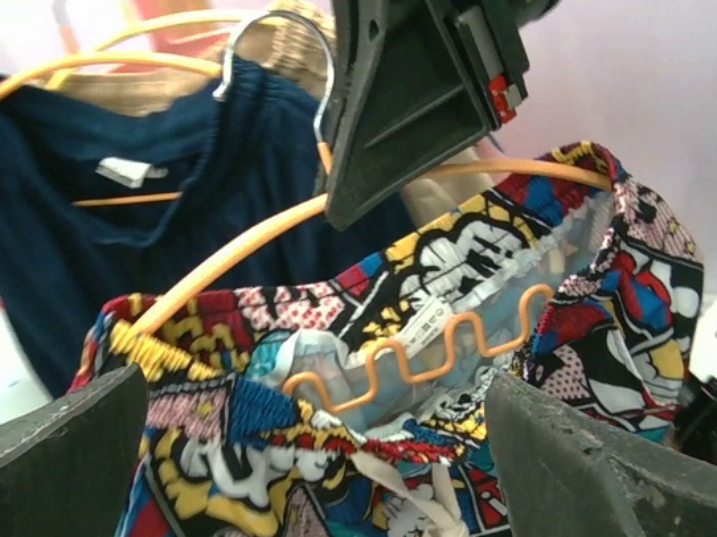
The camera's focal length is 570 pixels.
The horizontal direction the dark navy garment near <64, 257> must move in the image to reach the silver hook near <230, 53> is right.
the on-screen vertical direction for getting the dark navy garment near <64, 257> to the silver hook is up
